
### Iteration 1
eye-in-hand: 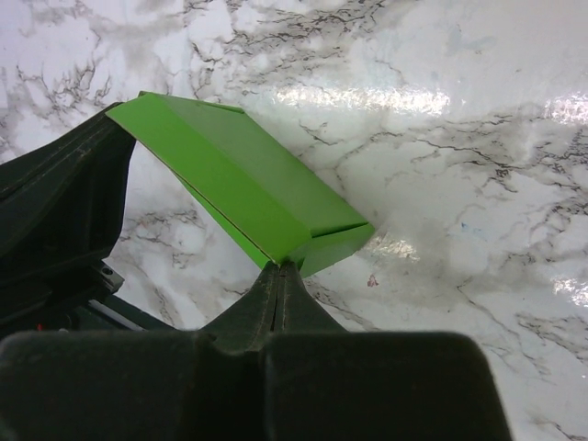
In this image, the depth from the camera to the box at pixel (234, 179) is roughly 16 centimeters.
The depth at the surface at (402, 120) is 20 centimeters.
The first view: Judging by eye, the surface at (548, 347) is 18 centimeters from the camera.
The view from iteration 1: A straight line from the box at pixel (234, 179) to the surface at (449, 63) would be 13 centimeters long.

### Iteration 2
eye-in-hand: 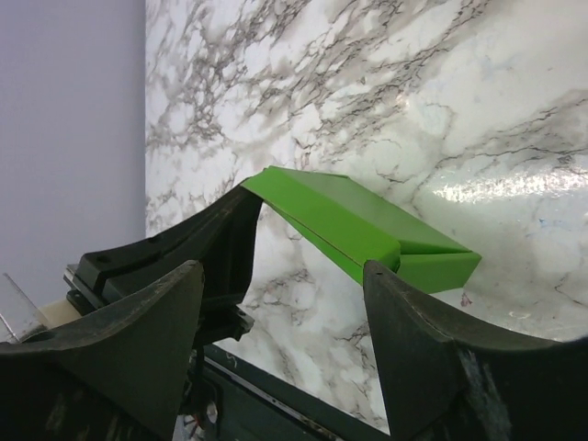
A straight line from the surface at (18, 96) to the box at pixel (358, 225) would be 77 centimeters long.
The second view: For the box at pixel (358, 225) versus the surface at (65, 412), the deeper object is the box at pixel (358, 225).
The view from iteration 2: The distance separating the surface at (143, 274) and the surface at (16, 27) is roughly 76 centimeters.
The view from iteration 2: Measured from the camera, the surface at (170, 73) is 65 centimeters away.
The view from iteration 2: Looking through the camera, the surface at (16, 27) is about 67 centimeters away.
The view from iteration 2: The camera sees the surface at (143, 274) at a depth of 20 centimeters.
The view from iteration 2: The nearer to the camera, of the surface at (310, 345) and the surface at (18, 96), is the surface at (310, 345).
